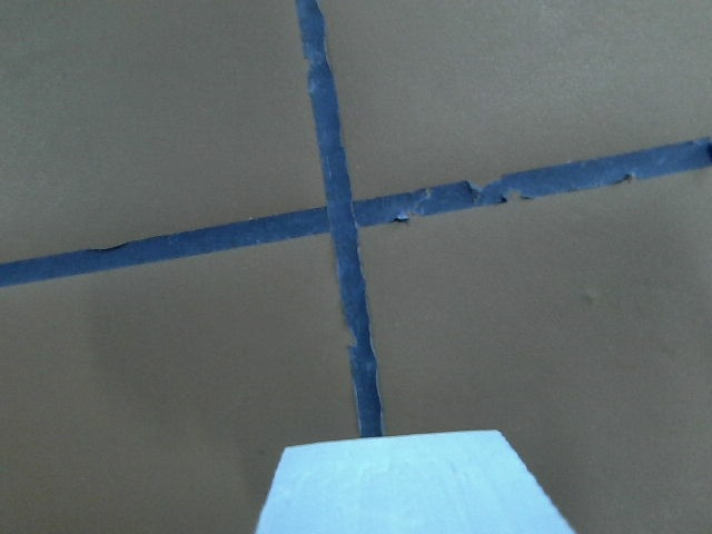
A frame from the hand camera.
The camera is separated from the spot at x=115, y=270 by 20.6 cm.
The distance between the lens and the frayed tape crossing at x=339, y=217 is 19.0 cm.
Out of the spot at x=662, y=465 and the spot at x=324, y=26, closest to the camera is the spot at x=662, y=465.
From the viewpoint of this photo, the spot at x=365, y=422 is 18.6 cm away.
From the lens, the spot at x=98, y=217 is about 20.9 cm away.
